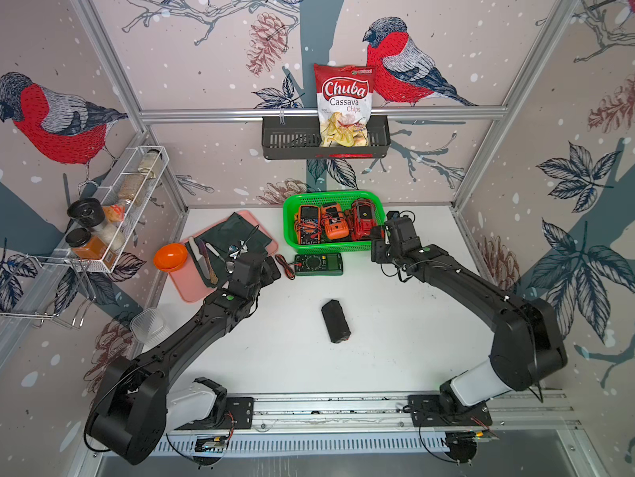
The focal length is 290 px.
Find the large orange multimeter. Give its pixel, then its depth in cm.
(335, 225), 104.5 cm
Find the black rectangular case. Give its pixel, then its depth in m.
(338, 329), 0.870 m
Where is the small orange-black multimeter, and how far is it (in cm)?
(307, 219), 105.9 cm
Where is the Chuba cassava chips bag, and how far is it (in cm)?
(345, 92), 82.8 cm
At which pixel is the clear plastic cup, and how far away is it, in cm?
(144, 325), 93.5 cm
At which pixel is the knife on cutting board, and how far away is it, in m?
(199, 247), 1.085 m
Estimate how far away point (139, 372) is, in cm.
43.4
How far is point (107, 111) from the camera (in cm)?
83.3
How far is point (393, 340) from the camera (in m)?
0.873
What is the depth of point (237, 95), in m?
0.925
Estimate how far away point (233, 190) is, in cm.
122.7
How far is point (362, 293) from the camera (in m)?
0.977
